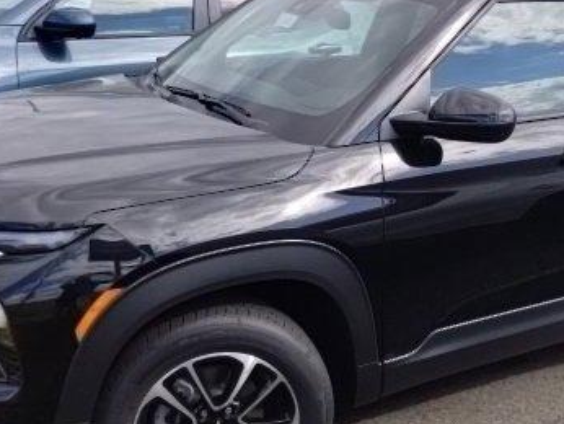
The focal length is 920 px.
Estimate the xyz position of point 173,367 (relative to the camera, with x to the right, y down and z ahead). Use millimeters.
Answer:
(-310, 447, 2677)

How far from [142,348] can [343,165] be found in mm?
836

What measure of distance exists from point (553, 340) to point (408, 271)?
851 mm

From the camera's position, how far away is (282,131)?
10.0 ft

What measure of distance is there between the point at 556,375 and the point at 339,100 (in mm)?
1772

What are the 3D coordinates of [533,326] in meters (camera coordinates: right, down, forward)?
(0.94, 0.43, 3.42)

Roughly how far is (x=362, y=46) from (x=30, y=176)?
1.30 meters

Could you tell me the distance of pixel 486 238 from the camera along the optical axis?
317 cm

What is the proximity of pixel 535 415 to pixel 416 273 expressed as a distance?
1.06 meters

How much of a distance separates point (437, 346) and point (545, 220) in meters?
0.61

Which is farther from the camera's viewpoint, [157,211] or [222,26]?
[222,26]

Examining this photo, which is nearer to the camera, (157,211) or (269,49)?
(157,211)

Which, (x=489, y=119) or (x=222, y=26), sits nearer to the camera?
(x=489, y=119)

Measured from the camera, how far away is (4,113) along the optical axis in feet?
10.9

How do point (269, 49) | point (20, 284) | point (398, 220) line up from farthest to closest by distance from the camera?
point (269, 49)
point (398, 220)
point (20, 284)

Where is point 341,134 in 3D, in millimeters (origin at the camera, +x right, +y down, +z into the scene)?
(192, -250, 2965)

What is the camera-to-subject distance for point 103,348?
254 cm

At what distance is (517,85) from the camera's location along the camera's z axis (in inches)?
132

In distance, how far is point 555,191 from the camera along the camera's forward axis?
10.8 feet

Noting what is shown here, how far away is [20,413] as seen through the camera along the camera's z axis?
254 cm

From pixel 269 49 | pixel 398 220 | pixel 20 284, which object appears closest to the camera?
pixel 20 284

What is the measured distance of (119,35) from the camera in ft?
17.8

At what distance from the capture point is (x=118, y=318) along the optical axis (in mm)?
2533
